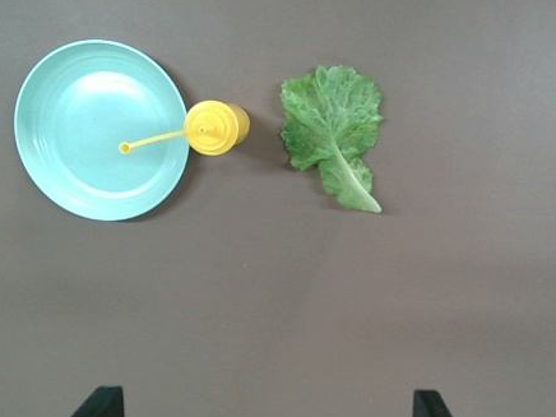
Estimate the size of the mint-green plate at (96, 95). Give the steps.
Real span ≈ 19.9 cm
Edges: (101, 41), (101, 219)
Span in pixels = 219 − 41 = 178 px
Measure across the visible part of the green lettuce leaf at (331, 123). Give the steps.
Real span ≈ 14.0 cm
Edges: (331, 68), (331, 194)
Span in pixels = 194 − 68 = 126 px
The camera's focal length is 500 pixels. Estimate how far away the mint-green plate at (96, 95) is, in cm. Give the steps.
Depth = focal length × real span ÷ span in pixels = 500 × 19.9 ÷ 178 = 55.9 cm
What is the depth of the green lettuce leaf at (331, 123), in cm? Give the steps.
Depth = focal length × real span ÷ span in pixels = 500 × 14.0 ÷ 126 = 55.6 cm
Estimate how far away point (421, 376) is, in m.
0.620
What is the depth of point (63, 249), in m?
0.601
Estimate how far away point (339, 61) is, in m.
0.551
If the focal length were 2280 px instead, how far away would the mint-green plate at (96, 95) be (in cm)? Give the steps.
Depth = focal length × real span ÷ span in pixels = 2280 × 19.9 ÷ 178 = 254.9 cm
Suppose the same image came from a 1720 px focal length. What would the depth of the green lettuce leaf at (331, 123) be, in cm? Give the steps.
Depth = focal length × real span ÷ span in pixels = 1720 × 14.0 ÷ 126 = 191.1 cm
